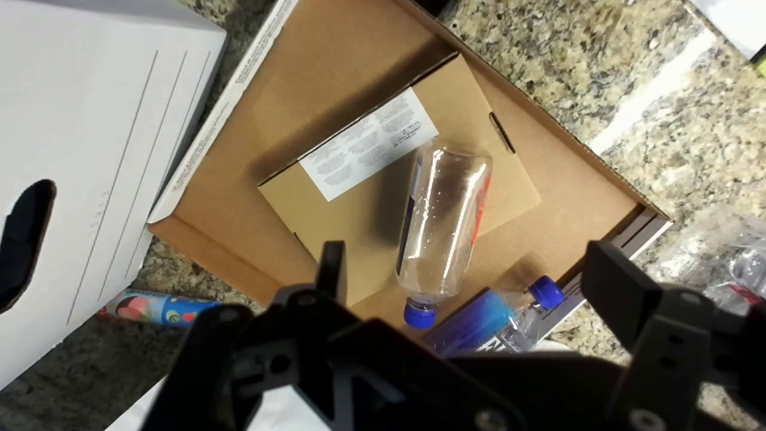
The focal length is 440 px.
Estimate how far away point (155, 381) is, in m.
0.546
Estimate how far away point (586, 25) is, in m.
0.391
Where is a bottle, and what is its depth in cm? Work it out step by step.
Location: (453, 166)
Endpoints: (403, 227), (473, 242)
Size in pixels = sqrt((473 - 403)**2 + (242 - 227)**2) = 72 px
Actual size ~ 6.2 cm
Distance = focal length * actual size / size in pixels = 440 * 6.2 / 72 = 37.9 cm
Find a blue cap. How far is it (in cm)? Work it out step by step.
Location: (546, 292)
Endpoints: (536, 280), (556, 305)
Size in pixels = sqrt((556 - 536)**2 + (305 - 280)**2) = 32 px
Actual size ~ 3.1 cm
Distance = focal length * actual size / size in pixels = 440 * 3.1 / 32 = 42.6 cm
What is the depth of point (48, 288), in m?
0.332
